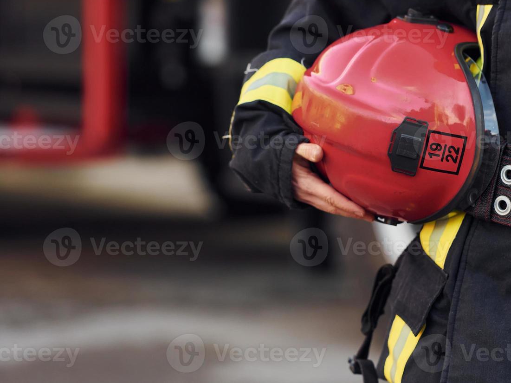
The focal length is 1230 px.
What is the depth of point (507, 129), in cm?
136.8
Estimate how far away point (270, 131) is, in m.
1.50
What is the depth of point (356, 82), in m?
1.43
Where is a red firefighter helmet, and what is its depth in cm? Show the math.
Pixel: (401, 119)
Edges: (356, 33), (450, 209)
Apparent size = √((450 - 356)² + (209 - 33)²) = 200 px
True size ≈ 23.0 cm
Depth = focal length · true size / apparent size = 1230 · 23.0 / 200 = 141.4 cm
